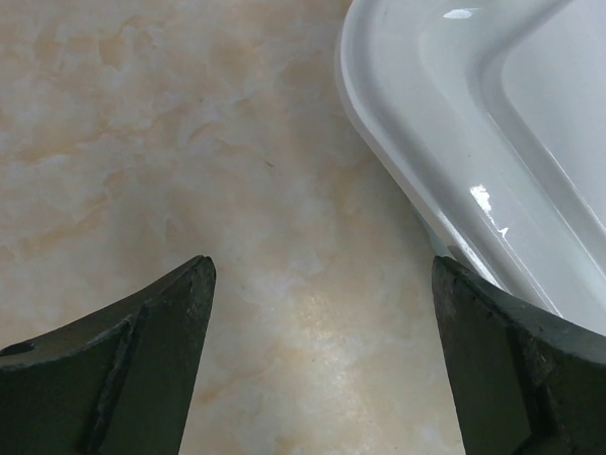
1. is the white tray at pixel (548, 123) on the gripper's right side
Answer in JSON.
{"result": true}
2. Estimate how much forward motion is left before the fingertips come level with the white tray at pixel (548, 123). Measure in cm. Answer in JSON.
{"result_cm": 1.7}
